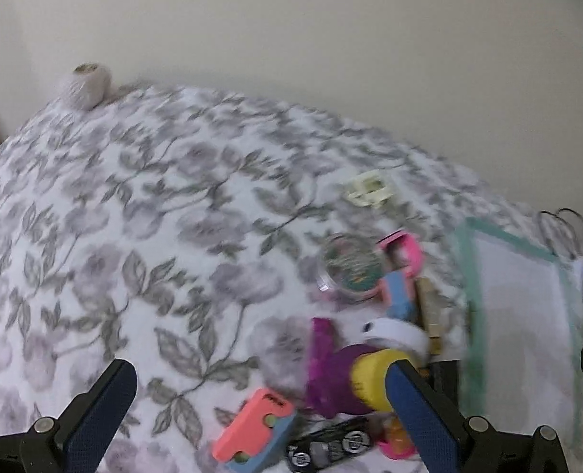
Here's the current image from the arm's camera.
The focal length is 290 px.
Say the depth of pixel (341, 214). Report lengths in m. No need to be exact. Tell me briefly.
I'd estimate 0.33 m.
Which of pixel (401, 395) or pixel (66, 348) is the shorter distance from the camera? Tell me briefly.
It's pixel (401, 395).
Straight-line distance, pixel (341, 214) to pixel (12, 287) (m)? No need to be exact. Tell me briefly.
0.40 m
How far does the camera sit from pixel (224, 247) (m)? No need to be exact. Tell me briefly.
The camera is 0.28 m from pixel (224, 247).
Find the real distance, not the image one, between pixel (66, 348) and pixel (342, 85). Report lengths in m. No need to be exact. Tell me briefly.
My estimate is 0.54 m.
